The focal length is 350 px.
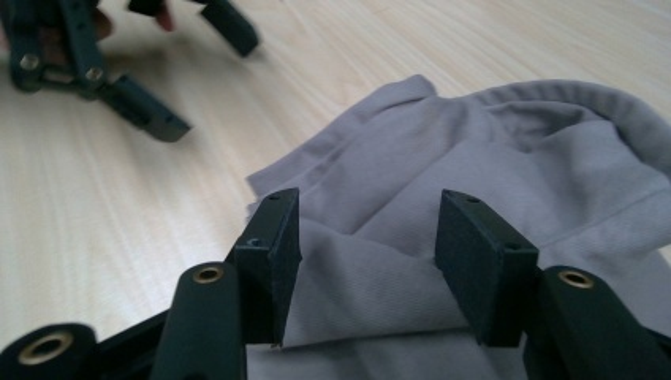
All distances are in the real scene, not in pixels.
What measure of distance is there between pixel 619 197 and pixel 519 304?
0.117m

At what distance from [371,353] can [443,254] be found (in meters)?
0.064

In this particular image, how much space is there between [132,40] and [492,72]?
0.925 feet

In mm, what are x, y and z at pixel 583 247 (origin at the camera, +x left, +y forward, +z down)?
(-106, 146, 25)

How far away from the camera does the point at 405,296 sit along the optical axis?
0.383 ft

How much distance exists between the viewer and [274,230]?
0.079 m

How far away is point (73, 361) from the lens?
0.052 meters

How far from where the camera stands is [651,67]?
0.818 ft

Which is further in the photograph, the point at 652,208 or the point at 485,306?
the point at 652,208

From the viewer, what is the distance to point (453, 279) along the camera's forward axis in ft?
0.305

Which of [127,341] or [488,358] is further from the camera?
[488,358]

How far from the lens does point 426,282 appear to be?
118mm

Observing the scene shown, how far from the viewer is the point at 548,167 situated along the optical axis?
18.4cm

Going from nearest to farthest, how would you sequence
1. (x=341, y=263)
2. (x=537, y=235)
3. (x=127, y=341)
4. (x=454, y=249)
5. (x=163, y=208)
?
(x=127, y=341), (x=454, y=249), (x=341, y=263), (x=537, y=235), (x=163, y=208)

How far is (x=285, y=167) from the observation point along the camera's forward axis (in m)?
0.202

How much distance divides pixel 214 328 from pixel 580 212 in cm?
17.3

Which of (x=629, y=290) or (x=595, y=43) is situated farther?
(x=595, y=43)

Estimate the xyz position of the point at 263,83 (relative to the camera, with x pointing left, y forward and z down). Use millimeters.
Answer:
(51, 245, -76)

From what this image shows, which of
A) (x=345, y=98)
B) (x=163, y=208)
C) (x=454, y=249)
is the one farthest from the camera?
(x=345, y=98)

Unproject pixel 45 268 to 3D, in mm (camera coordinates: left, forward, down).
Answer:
(145, 170, 39)

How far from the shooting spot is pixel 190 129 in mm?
202

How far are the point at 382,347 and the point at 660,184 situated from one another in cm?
13.5

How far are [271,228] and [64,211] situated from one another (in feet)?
0.567
